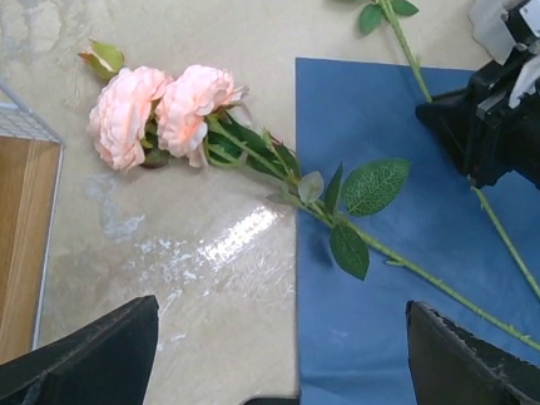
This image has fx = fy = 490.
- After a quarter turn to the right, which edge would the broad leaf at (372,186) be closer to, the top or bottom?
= bottom
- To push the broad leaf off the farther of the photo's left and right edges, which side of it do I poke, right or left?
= right
